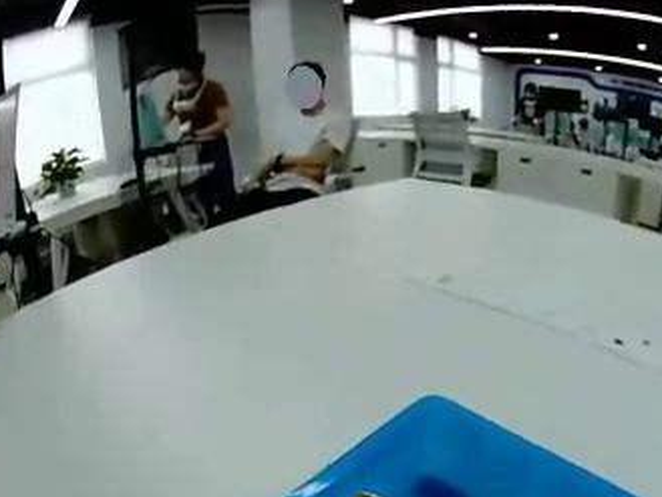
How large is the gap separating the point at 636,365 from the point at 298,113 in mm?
2102

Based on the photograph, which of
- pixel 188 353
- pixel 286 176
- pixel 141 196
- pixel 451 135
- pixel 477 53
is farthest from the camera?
pixel 477 53

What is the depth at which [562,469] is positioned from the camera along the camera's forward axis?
5.67 inches

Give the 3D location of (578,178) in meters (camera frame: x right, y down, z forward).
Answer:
(1.368, -0.486, 2.132)

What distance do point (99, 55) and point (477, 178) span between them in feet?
11.610

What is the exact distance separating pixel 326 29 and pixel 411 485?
4.062 m

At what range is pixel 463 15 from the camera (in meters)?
4.688

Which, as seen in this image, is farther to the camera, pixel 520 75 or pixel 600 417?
pixel 520 75

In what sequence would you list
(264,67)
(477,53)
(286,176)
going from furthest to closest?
(477,53) → (264,67) → (286,176)

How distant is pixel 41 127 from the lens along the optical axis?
316.1 cm

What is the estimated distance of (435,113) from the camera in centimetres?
270.1

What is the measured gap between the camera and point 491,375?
29.5 centimetres

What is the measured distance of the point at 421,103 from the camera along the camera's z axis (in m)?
5.501

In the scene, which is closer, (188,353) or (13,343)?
(188,353)

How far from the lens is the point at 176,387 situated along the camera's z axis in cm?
31.1

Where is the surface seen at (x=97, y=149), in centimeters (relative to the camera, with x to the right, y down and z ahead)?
(-219.4, -108.0, 359.4)

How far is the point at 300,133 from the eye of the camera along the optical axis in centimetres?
216.7

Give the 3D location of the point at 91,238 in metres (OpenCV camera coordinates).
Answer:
(-1.541, -0.161, 2.476)

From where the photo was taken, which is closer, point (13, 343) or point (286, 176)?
point (13, 343)

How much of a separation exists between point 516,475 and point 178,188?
214.5 cm

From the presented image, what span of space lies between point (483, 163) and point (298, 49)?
1.900 metres

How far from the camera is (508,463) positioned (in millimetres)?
164

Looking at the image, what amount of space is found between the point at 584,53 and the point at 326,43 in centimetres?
356.3
